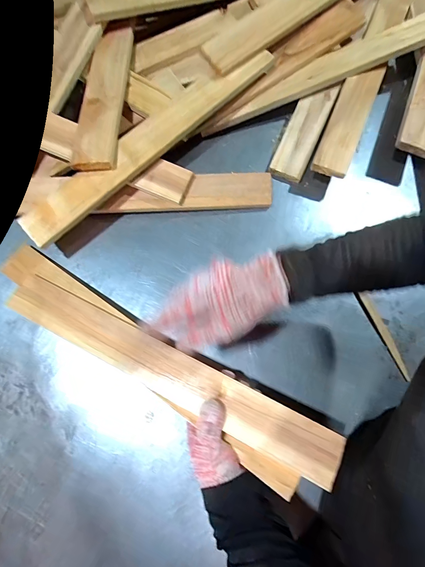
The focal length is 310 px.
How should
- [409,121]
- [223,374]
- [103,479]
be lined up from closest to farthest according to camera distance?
[223,374] → [103,479] → [409,121]

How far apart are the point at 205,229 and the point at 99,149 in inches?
8.08

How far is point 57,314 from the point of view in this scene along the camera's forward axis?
17.33 inches

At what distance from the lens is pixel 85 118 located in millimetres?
494

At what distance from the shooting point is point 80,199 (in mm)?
469

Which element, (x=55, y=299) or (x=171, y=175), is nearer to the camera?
(x=55, y=299)

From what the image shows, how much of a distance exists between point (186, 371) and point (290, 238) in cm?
29.9

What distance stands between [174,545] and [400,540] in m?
0.37

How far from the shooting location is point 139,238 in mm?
528

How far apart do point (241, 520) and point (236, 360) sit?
0.20 metres

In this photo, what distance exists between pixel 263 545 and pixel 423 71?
757mm

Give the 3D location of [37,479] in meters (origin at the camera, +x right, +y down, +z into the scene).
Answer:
(-0.248, 0.278, 0.437)

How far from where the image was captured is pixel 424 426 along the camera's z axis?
0.18m

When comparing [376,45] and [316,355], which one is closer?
[316,355]

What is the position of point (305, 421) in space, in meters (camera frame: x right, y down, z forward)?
(0.110, 0.163, 0.366)

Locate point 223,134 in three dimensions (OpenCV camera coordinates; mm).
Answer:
(20, -286, 595)

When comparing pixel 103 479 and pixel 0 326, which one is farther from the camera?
pixel 0 326

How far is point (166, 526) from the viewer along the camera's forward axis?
0.42 m

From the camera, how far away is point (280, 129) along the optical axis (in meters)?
0.61

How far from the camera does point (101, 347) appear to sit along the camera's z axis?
419mm

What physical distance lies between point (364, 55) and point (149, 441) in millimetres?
751

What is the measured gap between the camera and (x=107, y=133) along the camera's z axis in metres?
0.48

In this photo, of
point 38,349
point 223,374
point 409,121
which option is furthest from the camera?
point 409,121
